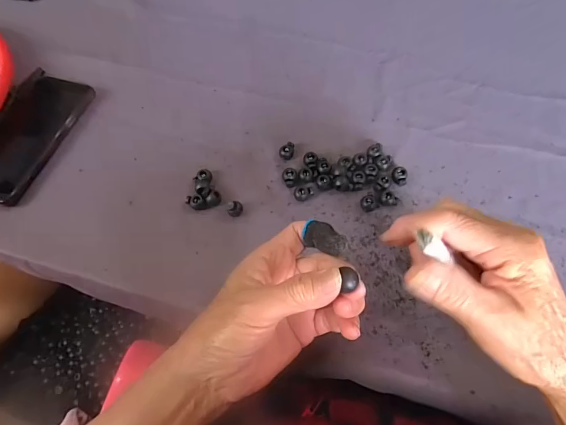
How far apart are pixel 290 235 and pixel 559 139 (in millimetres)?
352

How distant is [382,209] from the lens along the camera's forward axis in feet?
1.218

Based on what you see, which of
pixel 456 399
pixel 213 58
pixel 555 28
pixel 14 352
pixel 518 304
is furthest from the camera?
pixel 14 352

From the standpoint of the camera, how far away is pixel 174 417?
0.750 ft

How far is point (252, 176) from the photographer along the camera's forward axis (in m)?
0.391

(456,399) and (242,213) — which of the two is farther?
(242,213)

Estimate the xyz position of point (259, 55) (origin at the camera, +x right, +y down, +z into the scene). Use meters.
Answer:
(-0.030, -0.200, 0.470)

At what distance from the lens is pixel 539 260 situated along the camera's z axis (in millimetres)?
196

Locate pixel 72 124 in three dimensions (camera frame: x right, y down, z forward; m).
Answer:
(-0.241, -0.101, 0.421)

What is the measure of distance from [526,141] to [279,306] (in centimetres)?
36.2

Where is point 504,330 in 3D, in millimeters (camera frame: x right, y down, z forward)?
(115, 61, 192)

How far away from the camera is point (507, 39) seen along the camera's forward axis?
0.527m

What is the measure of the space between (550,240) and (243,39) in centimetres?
42.8

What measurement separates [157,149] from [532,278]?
1.177ft

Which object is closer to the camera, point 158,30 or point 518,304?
point 518,304

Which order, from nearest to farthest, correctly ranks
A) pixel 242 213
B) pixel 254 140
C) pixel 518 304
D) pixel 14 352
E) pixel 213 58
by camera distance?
pixel 518 304
pixel 242 213
pixel 254 140
pixel 213 58
pixel 14 352

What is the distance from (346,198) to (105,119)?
291 millimetres

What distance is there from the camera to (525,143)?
40.8 cm

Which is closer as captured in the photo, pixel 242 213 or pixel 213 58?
pixel 242 213

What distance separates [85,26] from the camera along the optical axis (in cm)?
50.9

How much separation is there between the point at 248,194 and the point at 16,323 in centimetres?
62.0

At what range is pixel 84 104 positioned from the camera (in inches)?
16.97

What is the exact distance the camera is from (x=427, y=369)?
0.302 metres
